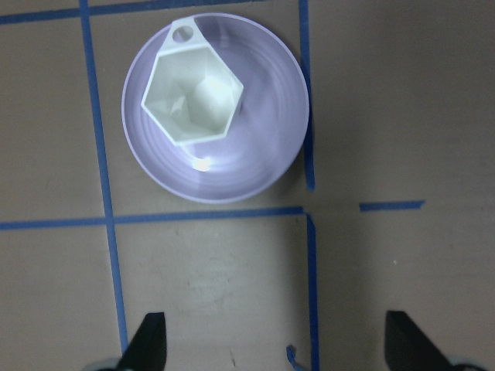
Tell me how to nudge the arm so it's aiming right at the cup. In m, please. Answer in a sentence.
Translate 0.076 m left and 0.134 m up.
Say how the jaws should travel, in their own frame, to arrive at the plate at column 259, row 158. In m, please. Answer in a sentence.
The gripper should go 0.001 m left, 0.063 m up and 0.257 m forward.
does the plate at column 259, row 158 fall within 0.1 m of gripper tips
no
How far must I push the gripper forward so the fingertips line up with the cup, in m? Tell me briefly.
Around 0.264 m forward.
